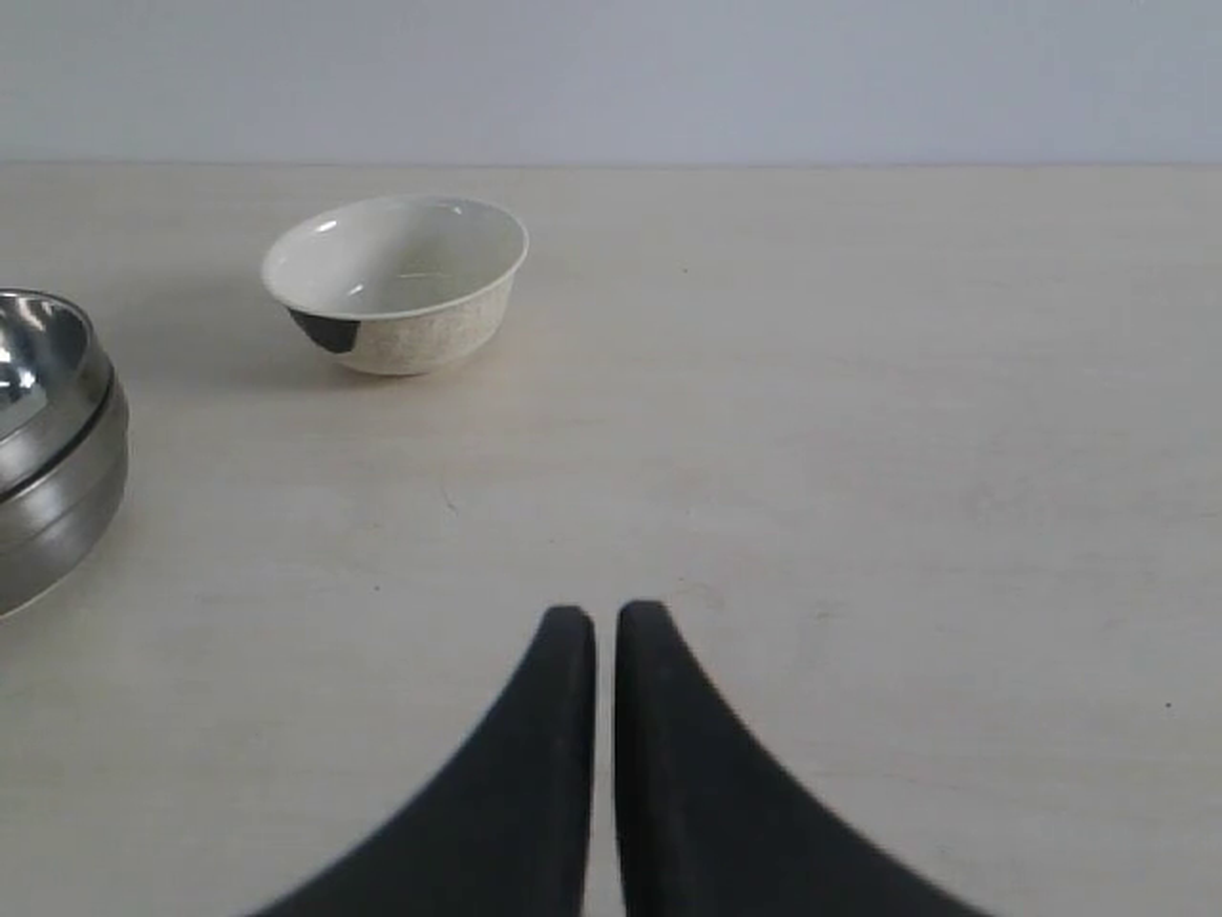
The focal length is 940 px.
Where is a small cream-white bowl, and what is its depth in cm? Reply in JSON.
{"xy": [396, 285], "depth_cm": 50.2}
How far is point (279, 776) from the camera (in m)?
0.294
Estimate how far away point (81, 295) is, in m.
0.544
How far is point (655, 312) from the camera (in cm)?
50.3
